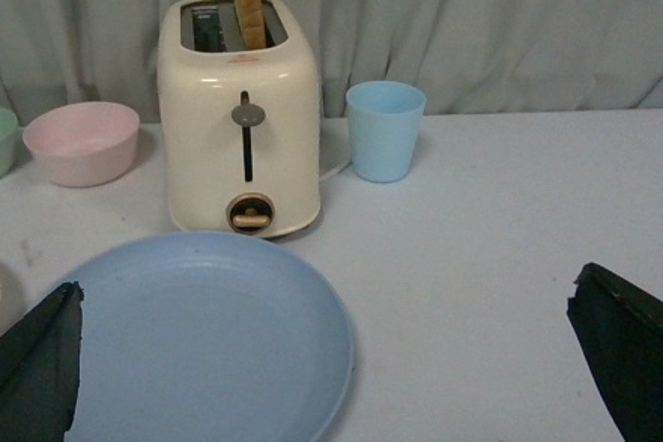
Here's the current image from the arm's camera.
how much further forward from fingertips to the blue plate @ column 202, row 361

20.4cm

The blue plate @ column 202, row 361: lateral and vertical shift needed to align the TCP?

4.3cm left / 25.7cm down

